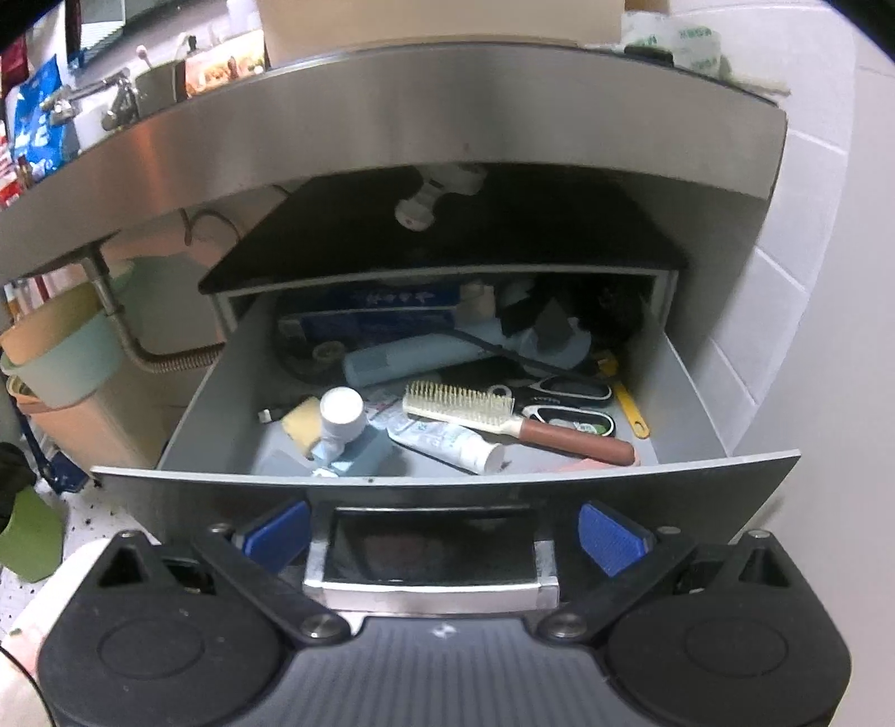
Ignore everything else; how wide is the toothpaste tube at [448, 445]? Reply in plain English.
The physical width of the toothpaste tube at [448, 445] comes out to 0.032m.

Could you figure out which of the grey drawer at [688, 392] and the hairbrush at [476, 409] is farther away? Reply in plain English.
Of the two, the grey drawer at [688, 392] and the hairbrush at [476, 409], the farther is the hairbrush.

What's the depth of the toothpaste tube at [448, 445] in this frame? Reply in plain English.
Along the camera's viewing axis, the toothpaste tube at [448, 445] is 0.343m out.

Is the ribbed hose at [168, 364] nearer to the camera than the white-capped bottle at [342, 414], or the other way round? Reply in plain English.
Comparing the white-capped bottle at [342, 414] and the ribbed hose at [168, 364], the smaller distance from the camera belongs to the white-capped bottle.

